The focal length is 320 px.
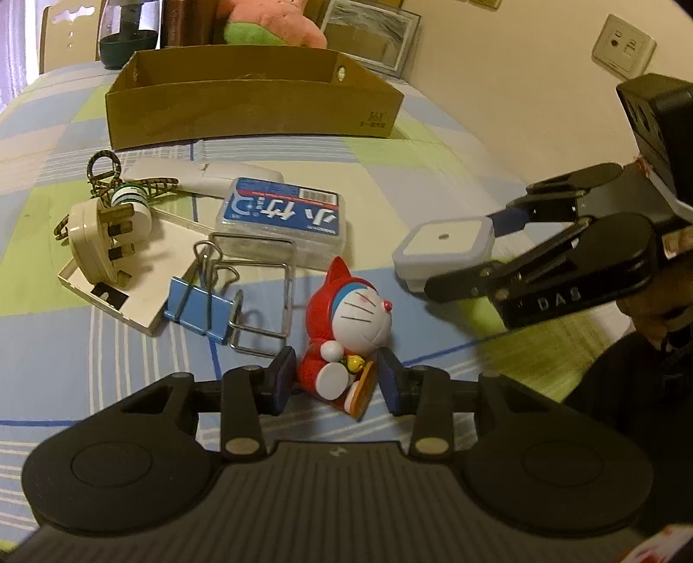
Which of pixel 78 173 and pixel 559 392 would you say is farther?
pixel 78 173

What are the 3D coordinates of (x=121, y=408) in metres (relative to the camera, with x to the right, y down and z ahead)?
(-0.057, 0.035, 0.066)

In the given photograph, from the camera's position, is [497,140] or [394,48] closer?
[497,140]

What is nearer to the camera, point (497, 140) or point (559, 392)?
point (559, 392)

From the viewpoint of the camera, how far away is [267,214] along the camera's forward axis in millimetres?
200

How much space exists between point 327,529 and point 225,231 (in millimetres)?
184

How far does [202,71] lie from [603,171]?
517 millimetres

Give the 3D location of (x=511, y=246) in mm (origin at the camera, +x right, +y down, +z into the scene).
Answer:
(184, -31, 308)

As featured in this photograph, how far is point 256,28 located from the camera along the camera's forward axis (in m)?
0.449

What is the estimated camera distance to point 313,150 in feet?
1.074

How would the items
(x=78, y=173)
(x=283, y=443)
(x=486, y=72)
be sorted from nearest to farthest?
(x=283, y=443) < (x=78, y=173) < (x=486, y=72)

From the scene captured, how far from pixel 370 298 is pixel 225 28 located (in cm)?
62.4

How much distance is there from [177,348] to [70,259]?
10.5 centimetres

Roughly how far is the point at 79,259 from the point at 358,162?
0.281 meters

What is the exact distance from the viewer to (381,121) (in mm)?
367

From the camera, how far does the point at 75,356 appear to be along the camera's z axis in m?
0.136

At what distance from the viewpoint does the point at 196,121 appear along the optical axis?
10.93 inches

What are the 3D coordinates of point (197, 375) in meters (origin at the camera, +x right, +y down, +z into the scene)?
(-0.075, 0.054, 0.156)

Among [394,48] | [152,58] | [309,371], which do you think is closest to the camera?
[309,371]

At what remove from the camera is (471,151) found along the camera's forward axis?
1.486 ft

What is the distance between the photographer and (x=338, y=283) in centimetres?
15.5

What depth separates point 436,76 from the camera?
1.842ft

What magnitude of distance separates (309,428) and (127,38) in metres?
0.674
